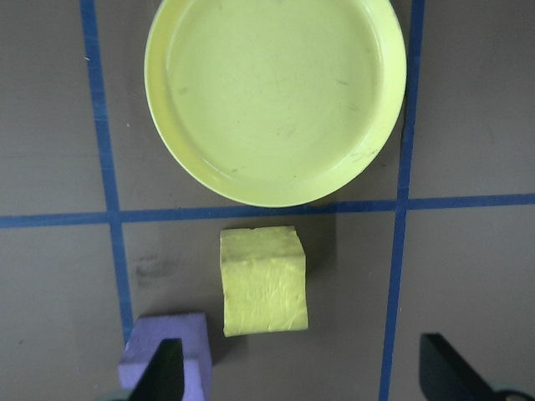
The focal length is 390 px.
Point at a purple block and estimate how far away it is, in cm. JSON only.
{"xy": [188, 327], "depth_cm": 31.6}
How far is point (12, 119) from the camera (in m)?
0.28
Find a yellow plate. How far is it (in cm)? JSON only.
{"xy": [276, 95], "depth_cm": 29.1}
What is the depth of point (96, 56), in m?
0.28
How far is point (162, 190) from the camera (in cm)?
30.6
